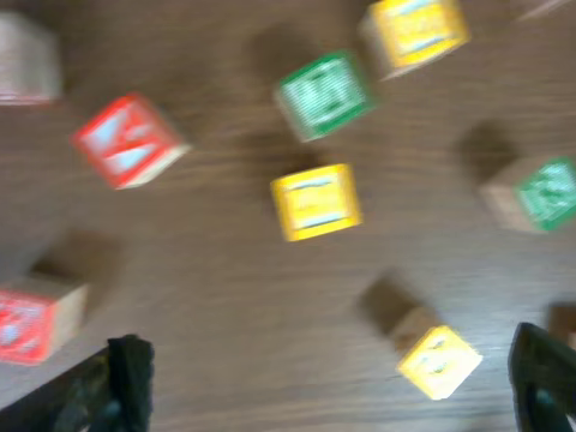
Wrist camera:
Operator: How far is the spot at pixel (x=372, y=129) from where the picture was taken?
Robot: Approx. 8.3 inches.
Operator: So how far away from us is the small yellow block @ (x=441, y=358) in this picture?
Robot: Approx. 7.7 inches.
Operator: Distance of the spot at pixel (x=148, y=261) from the lens?
Robot: Approx. 8.5 inches.
Operator: Between the small yellow block @ (x=441, y=358) and the spot at pixel (x=372, y=129), how far is it?
Robot: Approx. 5.0 inches.
Operator: The spot at pixel (x=556, y=54) — depth?
Robot: Approx. 8.2 inches.
Operator: which is deeper the spot at pixel (x=539, y=395) or the spot at pixel (x=477, y=72)
Robot: The spot at pixel (x=477, y=72).
Operator: Less than 4 inches between the lens and the spot at pixel (x=3, y=299)? Yes or no?
Robot: No.
